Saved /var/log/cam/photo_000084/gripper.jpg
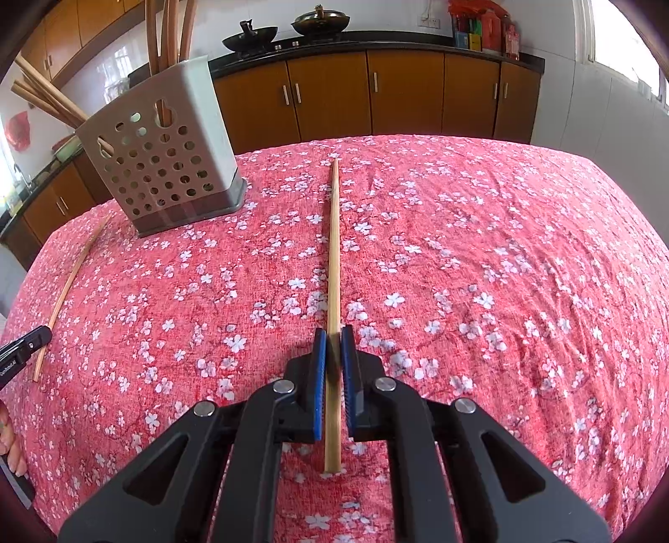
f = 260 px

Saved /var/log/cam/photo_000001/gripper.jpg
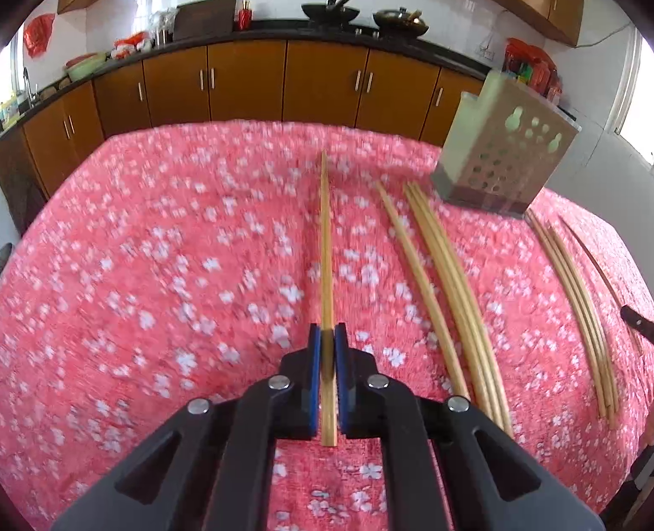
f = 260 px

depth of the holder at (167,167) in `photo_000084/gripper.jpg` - 6.9 inches
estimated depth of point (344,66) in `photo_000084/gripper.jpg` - 37.5 inches
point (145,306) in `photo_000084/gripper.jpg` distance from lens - 6.3 inches
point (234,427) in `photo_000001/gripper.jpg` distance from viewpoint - 2.2 inches
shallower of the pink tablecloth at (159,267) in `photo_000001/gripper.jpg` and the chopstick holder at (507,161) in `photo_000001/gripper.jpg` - the pink tablecloth
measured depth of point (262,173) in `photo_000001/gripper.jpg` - 9.1 inches
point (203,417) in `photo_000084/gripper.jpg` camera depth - 2.4 inches
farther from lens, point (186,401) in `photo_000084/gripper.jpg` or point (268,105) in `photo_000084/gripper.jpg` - point (268,105) in `photo_000084/gripper.jpg`
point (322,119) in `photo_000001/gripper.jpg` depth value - 47.6 inches
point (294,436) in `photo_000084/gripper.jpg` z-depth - 2.6 inches
